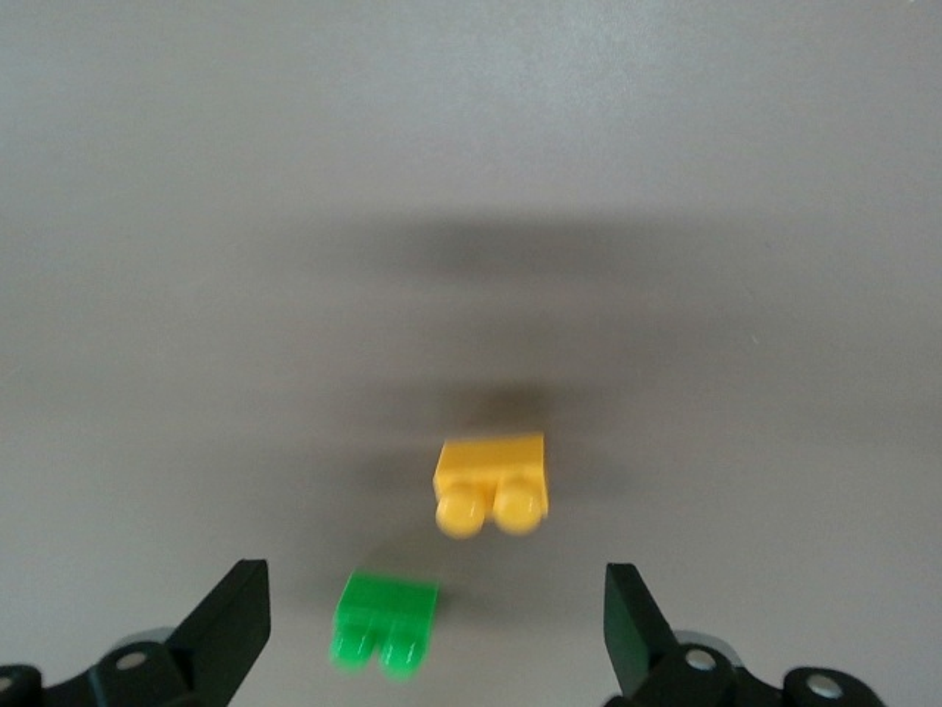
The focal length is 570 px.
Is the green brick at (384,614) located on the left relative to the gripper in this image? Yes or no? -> yes
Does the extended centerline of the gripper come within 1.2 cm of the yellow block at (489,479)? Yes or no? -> no
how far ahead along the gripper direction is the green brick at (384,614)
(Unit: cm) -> about 19.1 cm
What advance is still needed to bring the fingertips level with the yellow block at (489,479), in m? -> about 0.151 m
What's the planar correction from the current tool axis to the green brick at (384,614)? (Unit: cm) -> left 4.8 cm / down 11.9 cm
